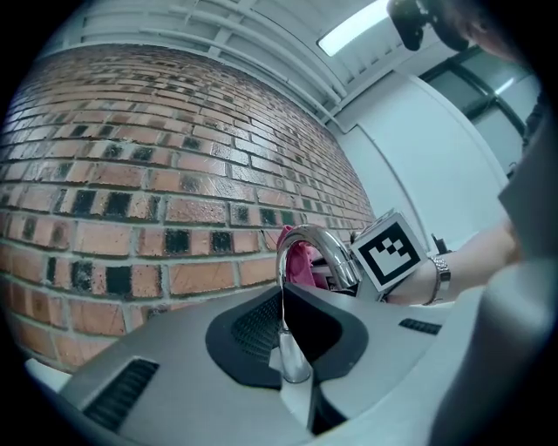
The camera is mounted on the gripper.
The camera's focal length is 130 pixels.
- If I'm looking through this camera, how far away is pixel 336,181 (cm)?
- The z-distance from the camera to pixel 336,181 is 77.8 cm.
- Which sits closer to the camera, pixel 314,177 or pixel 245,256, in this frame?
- The nearer to the camera, of pixel 314,177 and pixel 245,256, is pixel 245,256.
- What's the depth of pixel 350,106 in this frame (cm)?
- Pixel 350,106 is at a depth of 134.2 cm.
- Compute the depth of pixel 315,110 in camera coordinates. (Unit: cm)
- In this image, the depth of pixel 315,110 is roughly 158.9 cm.
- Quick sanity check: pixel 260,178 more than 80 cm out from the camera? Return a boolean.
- false
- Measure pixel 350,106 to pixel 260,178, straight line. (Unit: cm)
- Taking depth into account, pixel 350,106 and pixel 260,178 are 204.4 cm apart.
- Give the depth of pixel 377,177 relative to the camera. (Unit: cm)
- Pixel 377,177 appears at a camera distance of 118.8 cm.
